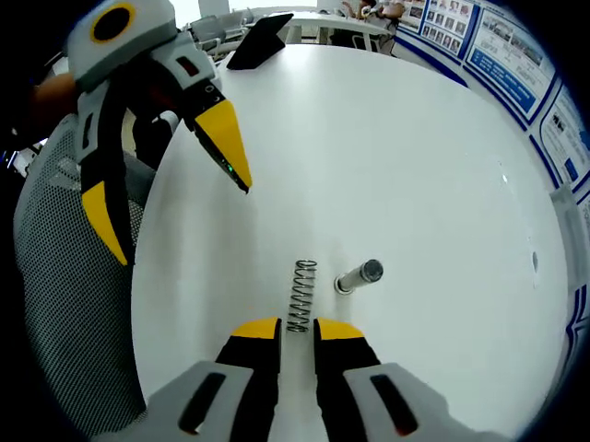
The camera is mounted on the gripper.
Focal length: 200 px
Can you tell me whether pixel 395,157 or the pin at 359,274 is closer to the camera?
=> the pin at 359,274
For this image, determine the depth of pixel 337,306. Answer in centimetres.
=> 13.3cm
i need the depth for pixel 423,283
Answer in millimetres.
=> 138mm
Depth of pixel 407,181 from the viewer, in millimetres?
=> 178mm
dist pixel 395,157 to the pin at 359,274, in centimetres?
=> 16.6cm
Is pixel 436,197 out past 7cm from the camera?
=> yes
